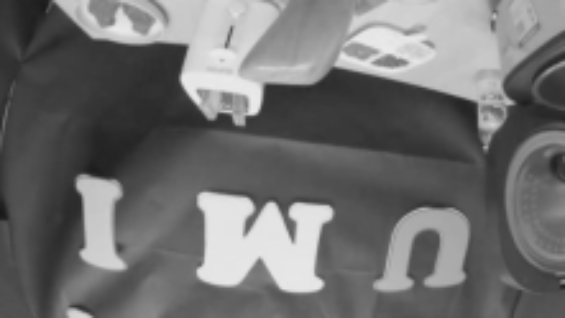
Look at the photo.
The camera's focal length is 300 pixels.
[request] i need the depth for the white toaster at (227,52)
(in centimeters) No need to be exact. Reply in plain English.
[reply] Looks like 37 cm.
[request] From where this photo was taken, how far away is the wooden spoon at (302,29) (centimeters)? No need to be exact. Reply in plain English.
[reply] It's roughly 8 cm from the lens.
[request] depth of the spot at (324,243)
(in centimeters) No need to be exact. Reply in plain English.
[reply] The spot at (324,243) sits about 76 cm away.
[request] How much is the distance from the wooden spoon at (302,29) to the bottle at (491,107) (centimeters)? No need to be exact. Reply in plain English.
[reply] My estimate is 56 cm.
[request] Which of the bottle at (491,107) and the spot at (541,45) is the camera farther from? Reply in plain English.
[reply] The bottle at (491,107) sits farther back.
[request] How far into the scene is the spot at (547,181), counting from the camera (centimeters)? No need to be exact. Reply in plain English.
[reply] It's 24 cm away.
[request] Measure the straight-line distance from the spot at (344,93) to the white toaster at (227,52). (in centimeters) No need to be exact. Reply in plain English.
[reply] Roughly 45 cm.
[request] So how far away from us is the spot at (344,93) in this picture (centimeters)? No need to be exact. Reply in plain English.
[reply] Depth: 74 cm.
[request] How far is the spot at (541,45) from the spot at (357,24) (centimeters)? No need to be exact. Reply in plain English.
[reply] About 32 cm.
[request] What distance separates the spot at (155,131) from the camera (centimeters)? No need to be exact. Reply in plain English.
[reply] Somewhere near 73 cm.
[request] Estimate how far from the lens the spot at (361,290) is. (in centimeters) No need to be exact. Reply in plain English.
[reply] That's 76 cm.
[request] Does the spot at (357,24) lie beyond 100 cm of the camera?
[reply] no
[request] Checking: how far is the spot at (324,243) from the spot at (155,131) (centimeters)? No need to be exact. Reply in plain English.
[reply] I'd say 55 cm.
